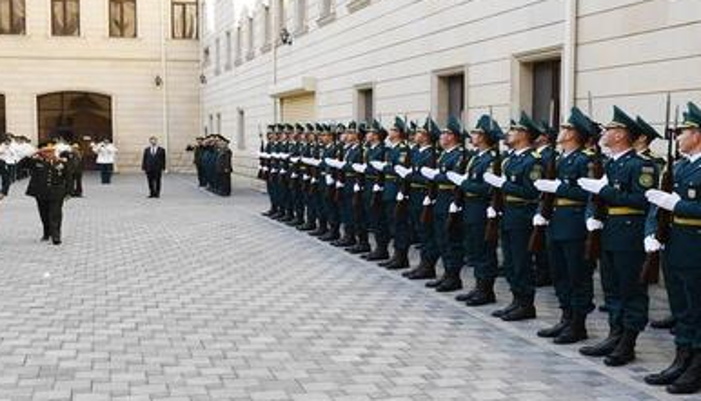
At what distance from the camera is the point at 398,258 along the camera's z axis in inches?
513

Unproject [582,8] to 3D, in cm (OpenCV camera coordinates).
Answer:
(285, -237, 1222)

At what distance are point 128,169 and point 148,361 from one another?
3524cm

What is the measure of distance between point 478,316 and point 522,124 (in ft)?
6.29

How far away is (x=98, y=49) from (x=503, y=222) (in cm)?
3425

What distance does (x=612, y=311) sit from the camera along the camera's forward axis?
7704 mm

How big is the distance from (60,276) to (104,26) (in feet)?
101

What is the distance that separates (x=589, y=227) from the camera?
25.5 feet

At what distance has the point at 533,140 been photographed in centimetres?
974

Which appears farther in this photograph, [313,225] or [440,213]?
[313,225]

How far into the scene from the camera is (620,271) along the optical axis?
25.0 feet

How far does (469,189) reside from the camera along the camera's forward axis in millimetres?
10366

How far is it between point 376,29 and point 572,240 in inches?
466

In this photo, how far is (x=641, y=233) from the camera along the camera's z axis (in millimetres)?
7544

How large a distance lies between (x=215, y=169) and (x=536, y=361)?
854 inches

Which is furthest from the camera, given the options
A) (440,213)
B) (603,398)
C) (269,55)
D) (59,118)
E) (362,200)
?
(59,118)

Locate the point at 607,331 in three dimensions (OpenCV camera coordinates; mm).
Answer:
(2291, 1166, 8822)

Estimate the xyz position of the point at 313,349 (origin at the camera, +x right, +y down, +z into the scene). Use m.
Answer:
(-0.30, 1.20, 8.07)

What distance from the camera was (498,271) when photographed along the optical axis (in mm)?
11024

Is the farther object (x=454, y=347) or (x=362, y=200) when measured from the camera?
(x=362, y=200)

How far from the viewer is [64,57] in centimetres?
4085

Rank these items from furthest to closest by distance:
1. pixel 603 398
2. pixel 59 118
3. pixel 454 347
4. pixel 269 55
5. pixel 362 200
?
pixel 59 118 > pixel 269 55 > pixel 362 200 > pixel 454 347 > pixel 603 398
